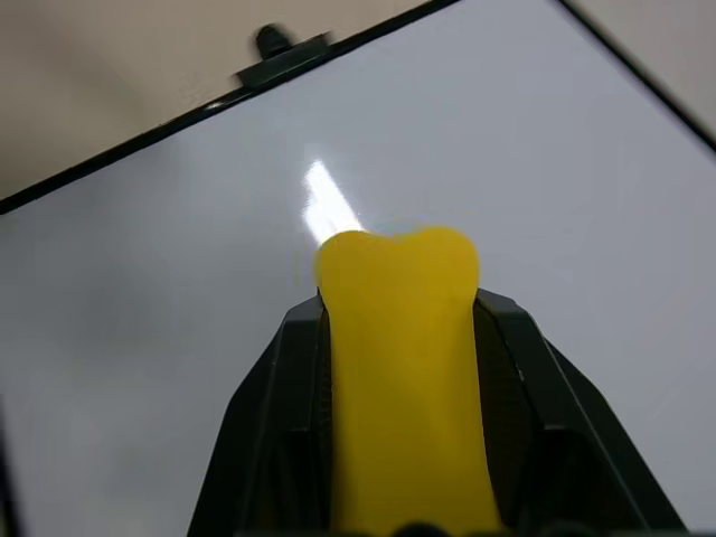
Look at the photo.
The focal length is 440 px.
(1) Which is farther from the spot the photo was taken from, point x=30, y=199 or point x=550, y=519?
Solution: point x=30, y=199
(2) How far away does point x=417, y=359 sit from the point where this was shot?
Solution: 8.4 centimetres
(3) What depth does the camera see the eraser seen at x=402, y=368 at?
Solution: 8.3 centimetres
(4) What depth does the camera see point x=358, y=443 at?
Solution: 7.9 centimetres
(5) Can you tell how far point x=572, y=285 is from the camera?
Solution: 11.2 centimetres
(6) Find the depth of point x=669, y=104.
Solution: 13.9 centimetres
